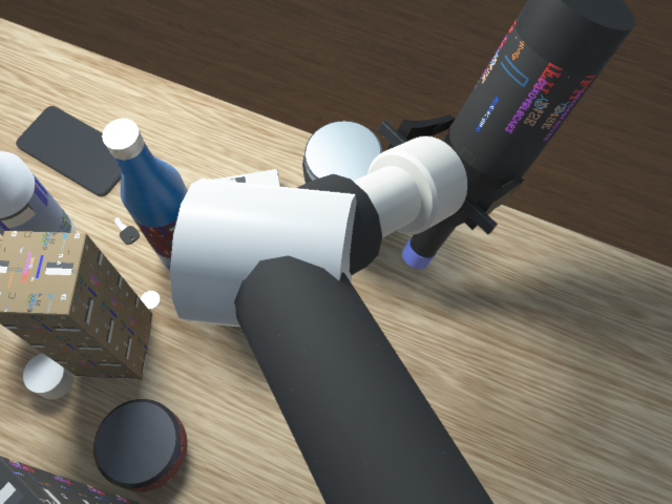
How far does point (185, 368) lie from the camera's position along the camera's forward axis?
76.3 centimetres

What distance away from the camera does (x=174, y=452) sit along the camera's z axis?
2.279 ft

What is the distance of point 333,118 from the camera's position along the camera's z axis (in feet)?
6.313

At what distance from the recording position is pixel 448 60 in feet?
6.506

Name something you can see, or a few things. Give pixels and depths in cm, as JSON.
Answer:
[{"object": "phone", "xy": [71, 150], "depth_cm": 87.2}, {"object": "key", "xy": [127, 232], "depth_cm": 82.8}, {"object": "bottle", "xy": [526, 98], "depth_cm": 55.5}, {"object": "cylinder", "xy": [47, 377], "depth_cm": 73.6}]

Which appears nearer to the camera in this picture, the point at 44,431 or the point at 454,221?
the point at 454,221

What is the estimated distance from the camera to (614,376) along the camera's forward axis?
2.421 ft

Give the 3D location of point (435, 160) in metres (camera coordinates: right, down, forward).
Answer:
(0.073, -0.068, 0.538)

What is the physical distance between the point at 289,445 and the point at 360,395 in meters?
0.396

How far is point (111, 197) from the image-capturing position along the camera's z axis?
2.795 feet

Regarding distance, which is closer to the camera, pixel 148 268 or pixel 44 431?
pixel 44 431

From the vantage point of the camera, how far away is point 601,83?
6.326 ft

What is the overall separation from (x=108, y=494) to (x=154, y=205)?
10.06 inches

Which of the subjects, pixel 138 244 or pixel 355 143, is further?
pixel 138 244

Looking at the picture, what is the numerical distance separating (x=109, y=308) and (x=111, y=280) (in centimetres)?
2.5

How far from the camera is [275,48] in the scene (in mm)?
2028

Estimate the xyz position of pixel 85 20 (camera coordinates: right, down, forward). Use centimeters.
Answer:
(-72.1, -66.6, 210.4)

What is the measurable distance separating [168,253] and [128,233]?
0.310ft
